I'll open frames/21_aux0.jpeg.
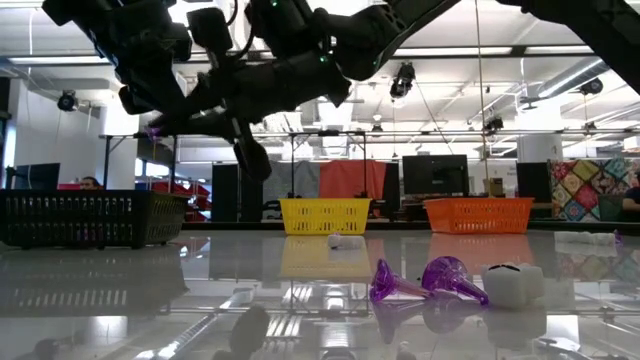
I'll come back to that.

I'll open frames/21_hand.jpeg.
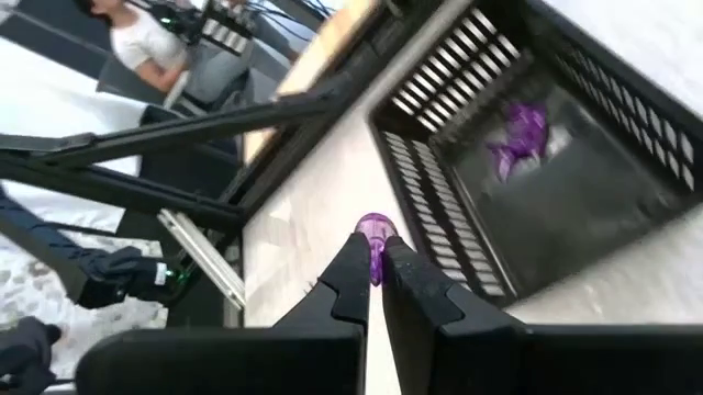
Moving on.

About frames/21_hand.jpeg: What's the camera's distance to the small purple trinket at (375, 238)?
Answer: 103 millimeters.
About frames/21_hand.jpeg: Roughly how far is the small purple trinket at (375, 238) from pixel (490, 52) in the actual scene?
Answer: 172 millimeters.
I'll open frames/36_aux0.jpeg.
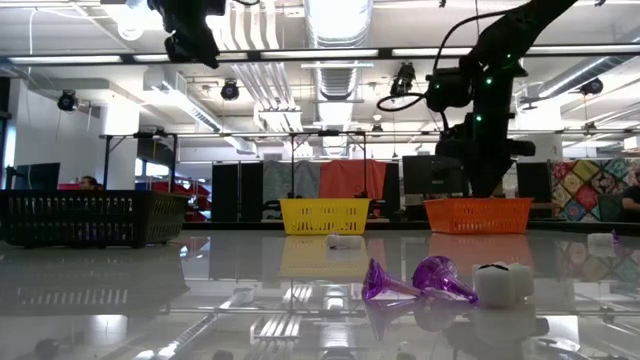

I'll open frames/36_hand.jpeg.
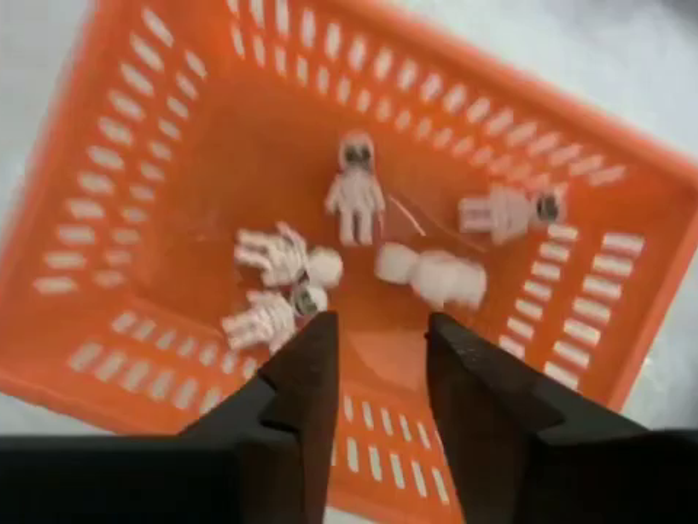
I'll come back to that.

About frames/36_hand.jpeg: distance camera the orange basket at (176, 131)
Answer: 146 millimeters.
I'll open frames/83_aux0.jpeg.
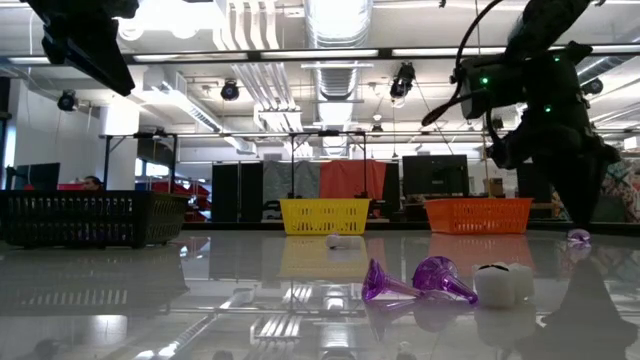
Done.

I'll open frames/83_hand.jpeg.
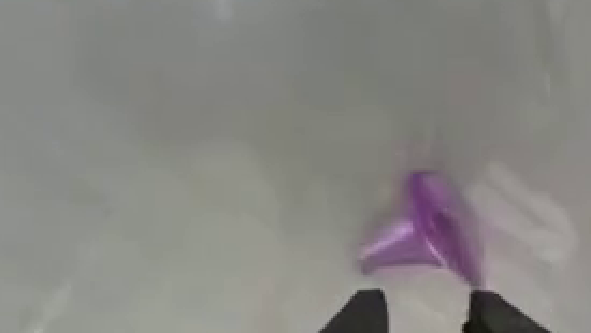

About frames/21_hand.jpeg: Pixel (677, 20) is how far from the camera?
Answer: 167 millimeters.
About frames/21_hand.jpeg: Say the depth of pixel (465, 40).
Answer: 212 millimeters.
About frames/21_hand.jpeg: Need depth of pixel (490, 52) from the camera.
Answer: 218 millimeters.
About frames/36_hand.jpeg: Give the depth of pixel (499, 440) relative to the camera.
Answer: 69 millimeters.
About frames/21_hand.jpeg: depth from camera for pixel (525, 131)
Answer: 205 millimeters.
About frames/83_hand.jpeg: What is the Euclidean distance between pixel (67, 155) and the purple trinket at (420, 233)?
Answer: 62 millimeters.
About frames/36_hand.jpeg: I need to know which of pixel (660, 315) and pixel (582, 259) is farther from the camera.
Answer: Pixel (582, 259).
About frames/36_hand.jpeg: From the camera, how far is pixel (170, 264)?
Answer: 158 millimeters.
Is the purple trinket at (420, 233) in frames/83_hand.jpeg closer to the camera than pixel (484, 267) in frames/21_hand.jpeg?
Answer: Yes.
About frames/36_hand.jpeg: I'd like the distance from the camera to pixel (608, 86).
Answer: 171 millimeters.
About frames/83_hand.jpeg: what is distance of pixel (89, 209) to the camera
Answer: 127 millimeters.
